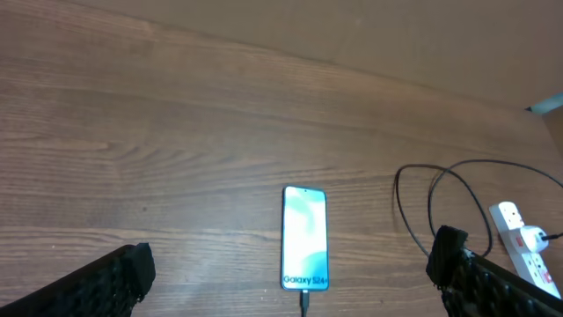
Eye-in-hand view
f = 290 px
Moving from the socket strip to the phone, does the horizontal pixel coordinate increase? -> No
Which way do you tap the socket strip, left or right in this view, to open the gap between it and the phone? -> Right
